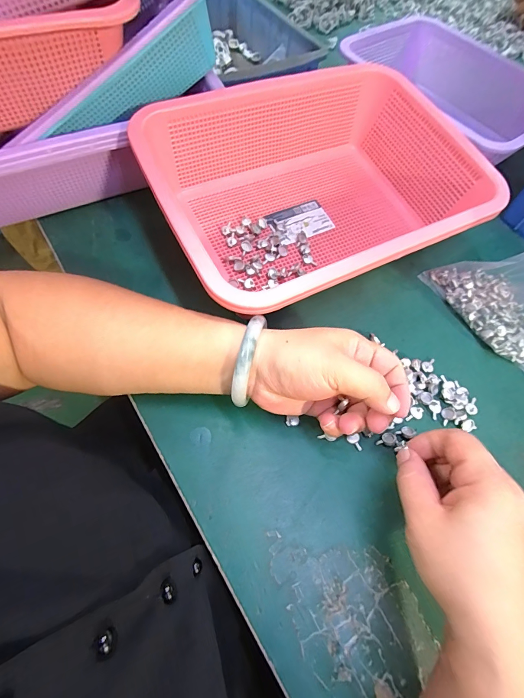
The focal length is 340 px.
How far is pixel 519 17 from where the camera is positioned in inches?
24.78

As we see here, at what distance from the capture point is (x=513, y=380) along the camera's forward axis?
31.9 centimetres

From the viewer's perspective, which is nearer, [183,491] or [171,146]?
[183,491]

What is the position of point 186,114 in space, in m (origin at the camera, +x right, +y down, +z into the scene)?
(-0.069, -0.215, 0.310)

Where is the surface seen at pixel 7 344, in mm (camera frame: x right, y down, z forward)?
(-179, -4, 239)

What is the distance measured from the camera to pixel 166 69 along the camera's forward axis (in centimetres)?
31.0

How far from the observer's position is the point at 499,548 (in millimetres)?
174

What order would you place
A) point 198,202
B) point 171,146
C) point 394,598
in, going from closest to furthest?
1. point 394,598
2. point 171,146
3. point 198,202

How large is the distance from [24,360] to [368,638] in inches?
12.08

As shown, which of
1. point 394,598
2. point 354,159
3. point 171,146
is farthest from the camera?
point 354,159

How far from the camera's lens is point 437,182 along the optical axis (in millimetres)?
361

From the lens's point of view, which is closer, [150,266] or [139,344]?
[139,344]

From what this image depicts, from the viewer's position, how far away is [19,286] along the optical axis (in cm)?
24.8

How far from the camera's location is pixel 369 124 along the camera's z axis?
0.40m

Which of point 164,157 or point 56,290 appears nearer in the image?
point 56,290

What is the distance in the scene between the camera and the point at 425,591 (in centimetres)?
24.1

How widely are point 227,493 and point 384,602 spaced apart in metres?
0.13

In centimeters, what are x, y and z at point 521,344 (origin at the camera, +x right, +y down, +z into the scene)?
(24.5, -0.4, 31.9)

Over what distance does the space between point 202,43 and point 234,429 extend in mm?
353

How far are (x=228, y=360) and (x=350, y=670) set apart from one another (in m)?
0.21

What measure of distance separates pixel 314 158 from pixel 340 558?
416mm

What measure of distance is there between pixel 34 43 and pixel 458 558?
42.0 centimetres

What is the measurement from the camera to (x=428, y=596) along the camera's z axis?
0.24 metres
